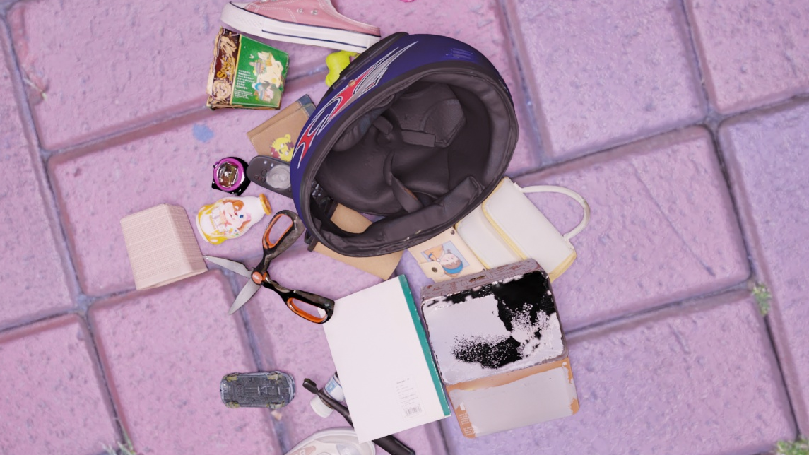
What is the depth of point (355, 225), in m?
0.911
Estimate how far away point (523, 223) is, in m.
0.914
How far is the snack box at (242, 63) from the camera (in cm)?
95.3
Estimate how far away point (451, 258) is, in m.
0.925
